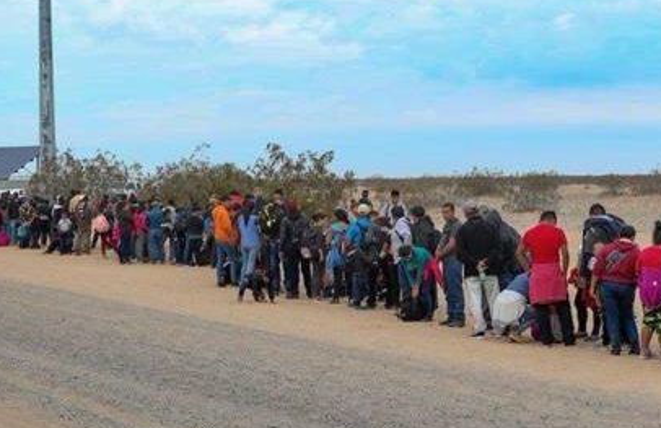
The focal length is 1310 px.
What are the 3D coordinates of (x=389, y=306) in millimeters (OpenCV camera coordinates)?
(905, 1426, 20176)

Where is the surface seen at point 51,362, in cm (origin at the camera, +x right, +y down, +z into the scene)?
(-305, 162, 1411)

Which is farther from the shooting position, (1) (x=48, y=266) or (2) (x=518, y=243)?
(1) (x=48, y=266)

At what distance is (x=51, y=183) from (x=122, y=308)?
28.8 m

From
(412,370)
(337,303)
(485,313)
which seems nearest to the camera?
(412,370)

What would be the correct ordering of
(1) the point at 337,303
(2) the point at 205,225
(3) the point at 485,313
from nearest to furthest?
(3) the point at 485,313 < (1) the point at 337,303 < (2) the point at 205,225

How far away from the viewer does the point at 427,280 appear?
18678 millimetres

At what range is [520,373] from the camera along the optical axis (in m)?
13.9

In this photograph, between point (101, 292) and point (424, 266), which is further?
point (101, 292)

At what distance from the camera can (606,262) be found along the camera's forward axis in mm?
15206

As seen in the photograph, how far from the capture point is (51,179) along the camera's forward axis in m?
47.8

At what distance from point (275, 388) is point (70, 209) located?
70.8 ft

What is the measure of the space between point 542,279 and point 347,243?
479cm

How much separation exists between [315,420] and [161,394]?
71.9 inches

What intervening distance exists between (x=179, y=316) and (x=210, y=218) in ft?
29.0

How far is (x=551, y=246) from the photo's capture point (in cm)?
1582

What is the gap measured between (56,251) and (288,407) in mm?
22863

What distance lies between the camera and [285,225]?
21.5 meters

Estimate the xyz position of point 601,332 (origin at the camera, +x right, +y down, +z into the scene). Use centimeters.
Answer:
(341, 150, 1682)

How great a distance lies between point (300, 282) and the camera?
2389 centimetres

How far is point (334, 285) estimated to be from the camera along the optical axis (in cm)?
2132

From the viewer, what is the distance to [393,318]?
62.2 feet

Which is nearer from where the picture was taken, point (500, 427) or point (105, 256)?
point (500, 427)
